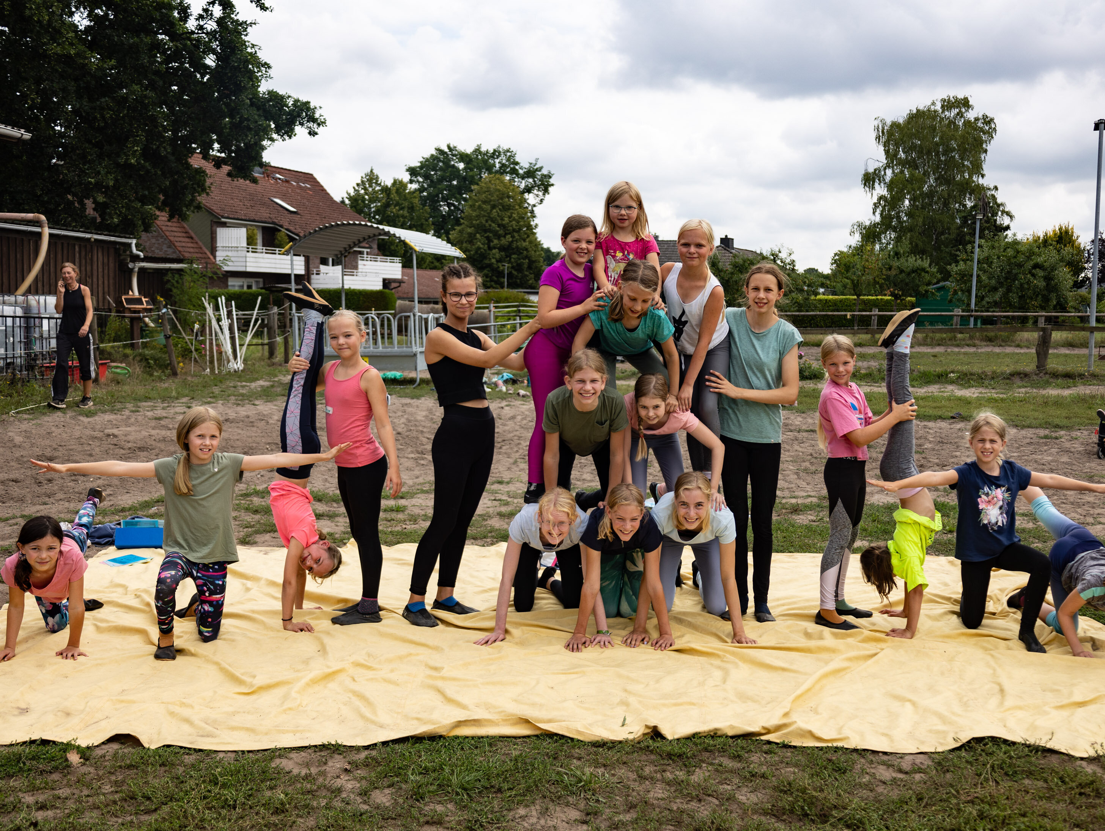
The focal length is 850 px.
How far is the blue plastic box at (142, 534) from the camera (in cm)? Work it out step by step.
Endpoints: (114, 534), (163, 533)
Physical span ≈ 36.2 cm
Span in the image = √((163 − 114)² + (534 − 533)²) = 49 px
Distance from the camera = focal length × physical span / span in the image = 850 × 36.2 / 49 = 628.0 cm
